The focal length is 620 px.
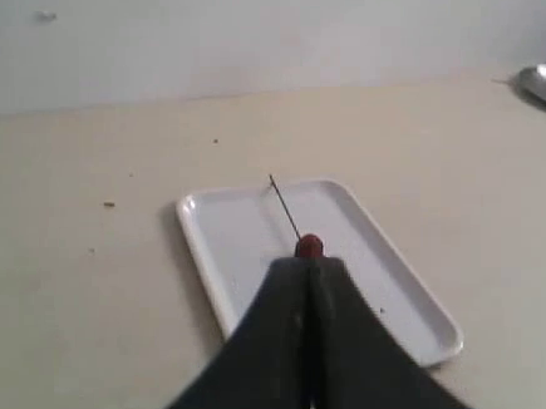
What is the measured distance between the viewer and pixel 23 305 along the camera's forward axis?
50.8 cm

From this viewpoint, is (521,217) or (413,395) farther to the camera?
(521,217)

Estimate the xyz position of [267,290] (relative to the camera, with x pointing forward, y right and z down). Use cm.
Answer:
(10.3, -0.1, 1.4)

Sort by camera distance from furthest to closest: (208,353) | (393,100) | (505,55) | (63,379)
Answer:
1. (505,55)
2. (393,100)
3. (208,353)
4. (63,379)

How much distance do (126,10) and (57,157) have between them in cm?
18.8

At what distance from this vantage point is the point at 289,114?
829mm

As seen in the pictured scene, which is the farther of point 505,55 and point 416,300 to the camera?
point 505,55

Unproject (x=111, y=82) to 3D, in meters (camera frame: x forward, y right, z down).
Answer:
(0.760, -0.199, -0.151)

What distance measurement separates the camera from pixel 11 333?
0.486 meters

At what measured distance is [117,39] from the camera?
2.389 ft

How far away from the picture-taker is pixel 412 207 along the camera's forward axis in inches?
27.15

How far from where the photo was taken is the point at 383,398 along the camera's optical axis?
73 millimetres

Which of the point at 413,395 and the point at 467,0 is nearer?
the point at 413,395

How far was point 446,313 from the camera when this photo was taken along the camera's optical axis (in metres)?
0.551

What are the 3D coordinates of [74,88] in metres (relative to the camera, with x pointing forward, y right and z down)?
(0.745, -0.238, -0.140)

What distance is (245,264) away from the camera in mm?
577

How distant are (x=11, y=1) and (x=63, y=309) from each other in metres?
0.347

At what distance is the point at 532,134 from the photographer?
0.879 metres

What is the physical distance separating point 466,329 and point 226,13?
470 millimetres

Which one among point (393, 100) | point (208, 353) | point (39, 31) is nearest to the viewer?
point (208, 353)

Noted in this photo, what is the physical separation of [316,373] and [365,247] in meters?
0.527

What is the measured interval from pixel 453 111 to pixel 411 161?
0.188 m
